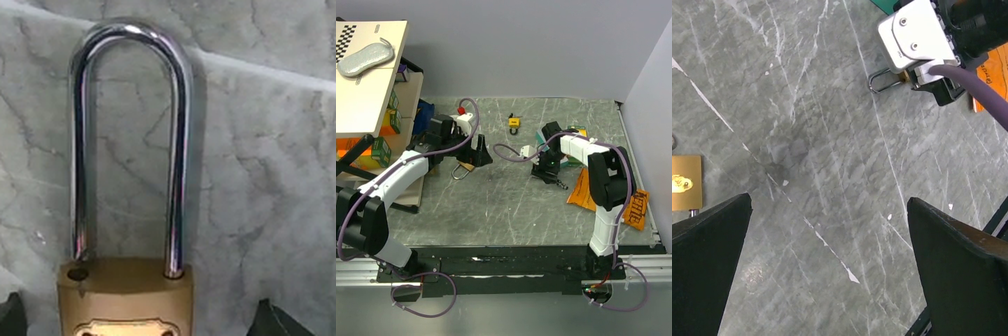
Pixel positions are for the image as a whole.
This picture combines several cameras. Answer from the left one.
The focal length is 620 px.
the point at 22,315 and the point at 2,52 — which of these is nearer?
the point at 2,52

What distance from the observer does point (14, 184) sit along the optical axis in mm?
132

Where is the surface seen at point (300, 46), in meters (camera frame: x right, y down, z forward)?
(0.025, -0.022, 0.119)

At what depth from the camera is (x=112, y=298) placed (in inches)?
5.14

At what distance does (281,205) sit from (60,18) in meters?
0.059

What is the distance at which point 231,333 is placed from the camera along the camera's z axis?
150 mm

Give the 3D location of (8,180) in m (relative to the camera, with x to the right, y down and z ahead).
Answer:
(-0.034, 0.003, 0.131)

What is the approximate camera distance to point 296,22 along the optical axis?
0.385ft

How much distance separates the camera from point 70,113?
4.91 inches

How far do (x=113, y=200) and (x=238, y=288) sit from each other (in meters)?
0.037

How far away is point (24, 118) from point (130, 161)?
2.3cm

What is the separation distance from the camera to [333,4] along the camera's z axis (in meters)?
0.116

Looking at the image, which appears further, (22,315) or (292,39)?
(22,315)

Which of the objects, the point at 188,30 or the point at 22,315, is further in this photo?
the point at 22,315

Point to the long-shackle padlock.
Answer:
[126, 317]

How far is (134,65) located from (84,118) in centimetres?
1.5

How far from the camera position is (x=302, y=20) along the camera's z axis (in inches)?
4.62

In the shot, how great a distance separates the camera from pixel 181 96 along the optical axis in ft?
0.403
